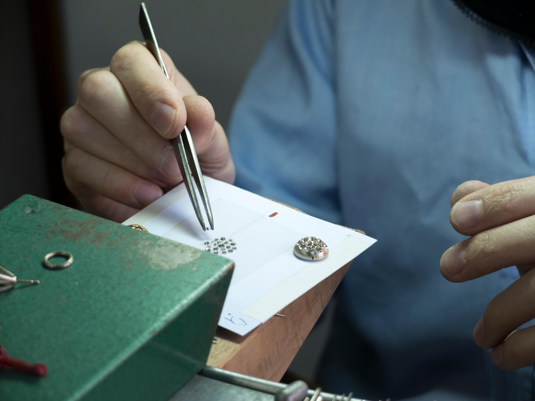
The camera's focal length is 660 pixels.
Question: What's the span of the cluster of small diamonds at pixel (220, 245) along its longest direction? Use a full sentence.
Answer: In real life, the cluster of small diamonds at pixel (220, 245) is about 0.017 m long.

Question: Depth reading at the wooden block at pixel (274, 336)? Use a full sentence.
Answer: The wooden block at pixel (274, 336) appears at a camera distance of 0.336 m.

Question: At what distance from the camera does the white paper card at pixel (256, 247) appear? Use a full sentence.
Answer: The distance between the lens and the white paper card at pixel (256, 247) is 0.372 m.

